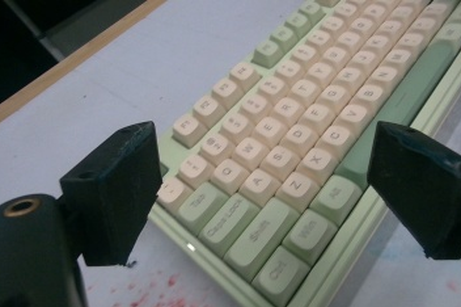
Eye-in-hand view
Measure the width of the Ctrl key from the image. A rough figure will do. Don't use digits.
sixteen millimetres
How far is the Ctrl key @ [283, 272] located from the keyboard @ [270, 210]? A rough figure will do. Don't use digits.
thirty millimetres
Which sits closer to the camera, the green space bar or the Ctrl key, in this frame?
the Ctrl key
